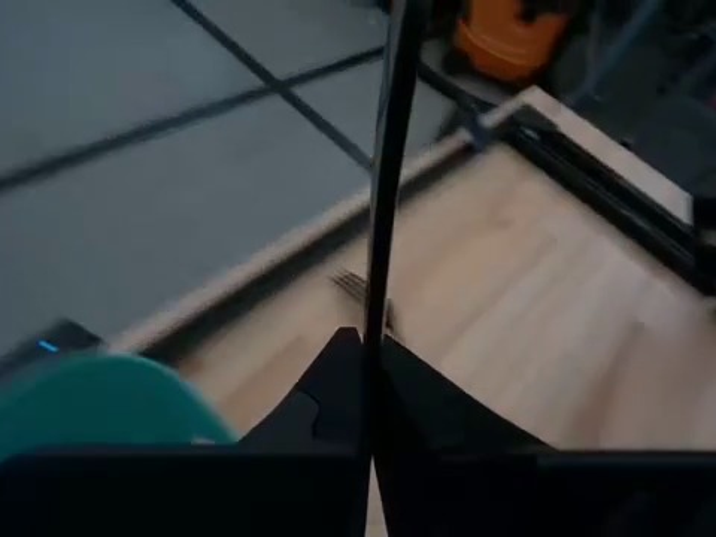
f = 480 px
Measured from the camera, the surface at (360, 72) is 2.260 meters away.
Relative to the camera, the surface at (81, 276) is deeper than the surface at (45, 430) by 1.006 meters.
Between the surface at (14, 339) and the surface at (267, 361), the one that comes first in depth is the surface at (267, 361).
